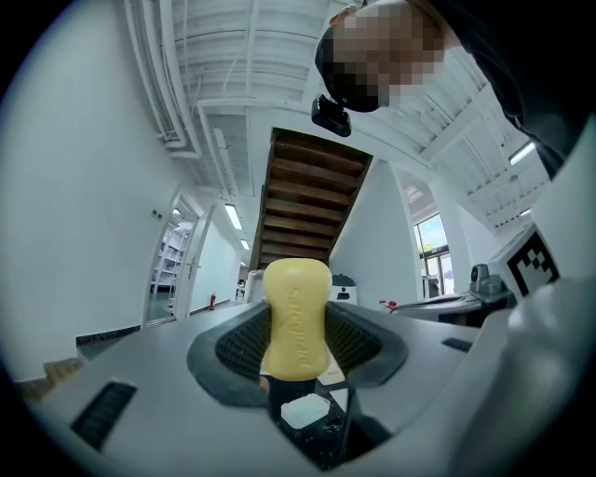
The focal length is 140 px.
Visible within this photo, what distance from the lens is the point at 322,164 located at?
165.6cm

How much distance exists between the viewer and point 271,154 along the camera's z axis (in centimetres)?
144.1

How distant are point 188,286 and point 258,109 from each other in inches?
88.39

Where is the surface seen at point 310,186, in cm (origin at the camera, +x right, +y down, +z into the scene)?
(16.5, -67.6, 183.7)

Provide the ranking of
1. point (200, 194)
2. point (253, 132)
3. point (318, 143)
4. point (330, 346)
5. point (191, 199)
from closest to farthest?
point (330, 346) → point (253, 132) → point (318, 143) → point (191, 199) → point (200, 194)

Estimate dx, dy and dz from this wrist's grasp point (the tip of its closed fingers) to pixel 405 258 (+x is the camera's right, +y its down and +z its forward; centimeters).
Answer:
(95.7, 14.4, 97.4)

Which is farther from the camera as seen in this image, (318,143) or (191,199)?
(191,199)

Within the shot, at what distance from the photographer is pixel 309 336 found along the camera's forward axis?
0.09 m

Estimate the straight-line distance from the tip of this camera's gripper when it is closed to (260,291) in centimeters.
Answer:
139.1

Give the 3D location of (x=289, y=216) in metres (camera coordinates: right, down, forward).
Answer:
(-0.140, -0.306, 2.115)

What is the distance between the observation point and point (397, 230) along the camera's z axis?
123.1cm

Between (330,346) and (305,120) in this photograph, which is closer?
(330,346)

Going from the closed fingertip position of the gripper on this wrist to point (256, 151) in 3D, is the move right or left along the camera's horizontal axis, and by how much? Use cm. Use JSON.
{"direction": "left", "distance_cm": 50.6}

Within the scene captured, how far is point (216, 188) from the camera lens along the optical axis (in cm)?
212.8

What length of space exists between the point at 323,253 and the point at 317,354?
2.51 metres

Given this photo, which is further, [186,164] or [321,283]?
[186,164]

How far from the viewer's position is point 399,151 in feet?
4.09

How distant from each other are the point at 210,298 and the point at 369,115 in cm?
475.2

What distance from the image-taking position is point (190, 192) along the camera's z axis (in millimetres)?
1941

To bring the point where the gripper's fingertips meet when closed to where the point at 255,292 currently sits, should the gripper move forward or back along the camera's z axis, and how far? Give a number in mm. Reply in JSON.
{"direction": "forward", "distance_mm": 1229}

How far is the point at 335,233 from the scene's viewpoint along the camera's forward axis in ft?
7.35

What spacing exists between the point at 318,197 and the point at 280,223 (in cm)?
66.2

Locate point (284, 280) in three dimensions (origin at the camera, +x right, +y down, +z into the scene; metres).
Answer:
(-0.009, 0.030, 0.094)

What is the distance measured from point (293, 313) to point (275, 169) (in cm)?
176.9

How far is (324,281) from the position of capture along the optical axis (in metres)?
0.10

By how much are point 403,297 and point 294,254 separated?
5.688 feet

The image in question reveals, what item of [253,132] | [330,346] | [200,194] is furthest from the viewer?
[200,194]
